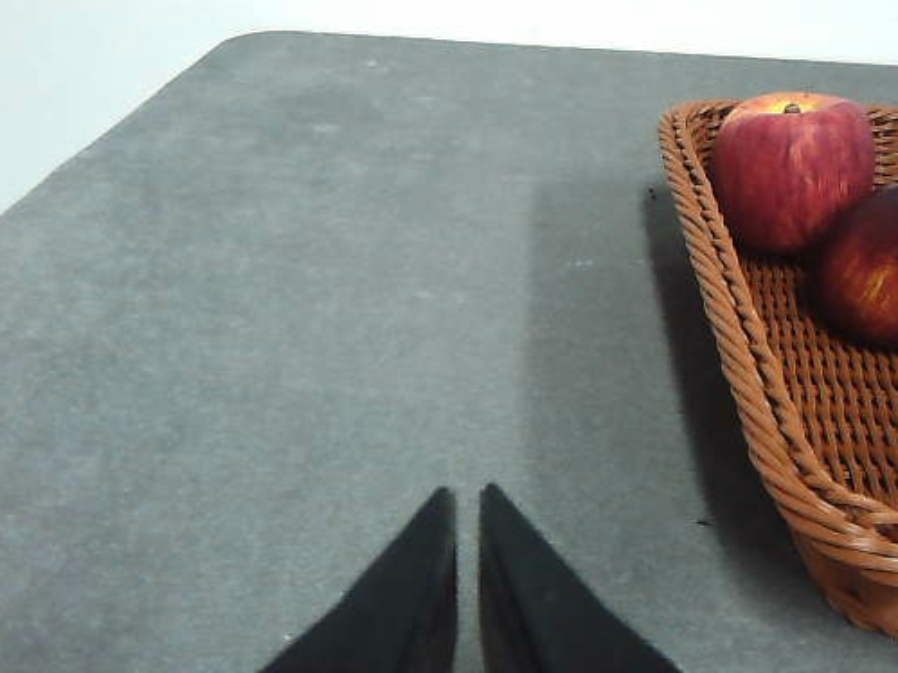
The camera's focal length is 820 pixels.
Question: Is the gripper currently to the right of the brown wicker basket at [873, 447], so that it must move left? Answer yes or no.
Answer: No

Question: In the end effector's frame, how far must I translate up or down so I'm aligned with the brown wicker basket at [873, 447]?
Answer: Down: 7.1 cm

